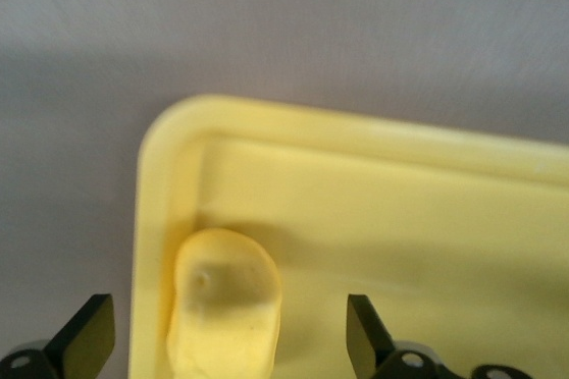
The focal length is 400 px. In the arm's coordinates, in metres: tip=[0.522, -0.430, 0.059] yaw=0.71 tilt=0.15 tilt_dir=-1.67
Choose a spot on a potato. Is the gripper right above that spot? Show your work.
Potato: pixel (224, 318)
Going straight down, the gripper lands at: (241, 285)
Error right in the picture ≈ -0.008 m
Error up in the picture ≈ -0.017 m
Picture right, in the arm's axes = (cos(yaw), sin(yaw)) = (cos(0.71), sin(0.71)) = (0.758, 0.652)
Picture up, in the arm's axes = (-sin(yaw), cos(yaw)) = (-0.652, 0.758)
Move = error right × picture right + error up × picture up = -0.008 × (0.758, 0.652) + (-0.017) × (-0.652, 0.758) = (0.005, -0.018) m
Goal = tip + move = (0.522, -0.430) + (0.005, -0.018) = (0.527, -0.448) m
Length of the move = √(0.005² + (-0.018)²) = 0.019 m
Lined up (within 0.02 m)? 0.019 < 0.02, so yes
